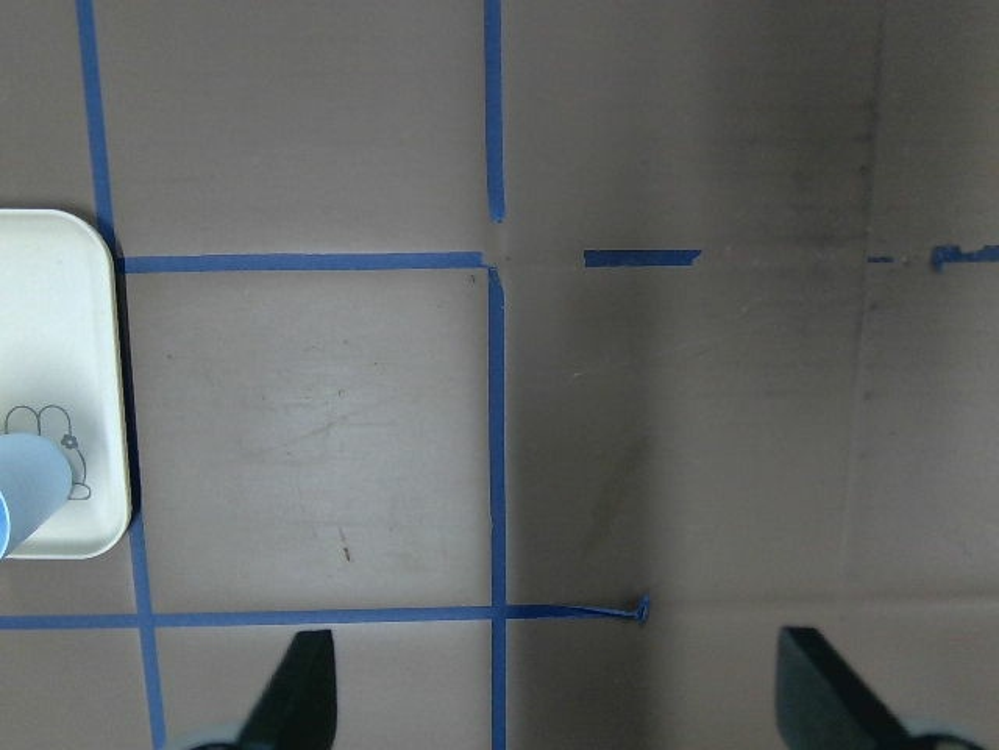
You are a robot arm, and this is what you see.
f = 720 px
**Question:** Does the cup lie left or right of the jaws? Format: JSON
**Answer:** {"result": "left"}

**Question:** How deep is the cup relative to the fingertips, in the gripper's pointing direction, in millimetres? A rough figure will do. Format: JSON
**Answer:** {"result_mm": 268}

